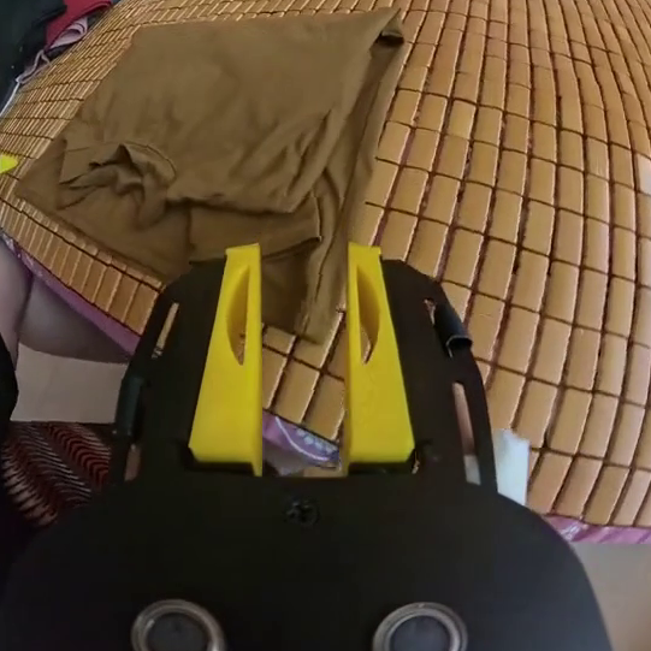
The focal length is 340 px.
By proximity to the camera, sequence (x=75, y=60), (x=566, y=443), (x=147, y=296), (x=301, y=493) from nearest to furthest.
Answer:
(x=301, y=493) → (x=566, y=443) → (x=147, y=296) → (x=75, y=60)

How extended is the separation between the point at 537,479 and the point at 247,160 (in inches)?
11.67

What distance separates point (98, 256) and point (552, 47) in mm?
481

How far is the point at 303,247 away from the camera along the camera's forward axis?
0.220 m

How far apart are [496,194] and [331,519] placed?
22.1 cm

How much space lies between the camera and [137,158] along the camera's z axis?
25.5 cm

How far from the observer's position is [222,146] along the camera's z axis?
0.815ft

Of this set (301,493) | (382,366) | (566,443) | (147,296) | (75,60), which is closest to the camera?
(301,493)

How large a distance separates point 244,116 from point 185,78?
0.400 feet

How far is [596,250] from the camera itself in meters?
0.180

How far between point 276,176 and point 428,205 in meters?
0.113

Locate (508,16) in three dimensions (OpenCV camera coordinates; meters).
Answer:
(0.206, -0.308, 0.225)

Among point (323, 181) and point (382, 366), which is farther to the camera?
point (323, 181)

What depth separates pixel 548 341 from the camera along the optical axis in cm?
18.0

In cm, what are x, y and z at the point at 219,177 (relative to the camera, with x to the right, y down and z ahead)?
(-8.4, -11.5, 24.0)

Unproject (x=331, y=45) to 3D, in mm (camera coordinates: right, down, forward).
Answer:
(10, -268, 252)

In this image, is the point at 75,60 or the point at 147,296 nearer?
the point at 147,296

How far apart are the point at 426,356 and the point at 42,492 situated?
0.389 m

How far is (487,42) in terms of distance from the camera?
22.2cm

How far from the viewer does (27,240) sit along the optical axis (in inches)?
11.52

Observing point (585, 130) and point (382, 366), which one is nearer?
point (382, 366)

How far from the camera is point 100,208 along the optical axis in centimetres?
26.6

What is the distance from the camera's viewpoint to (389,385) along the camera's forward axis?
75mm
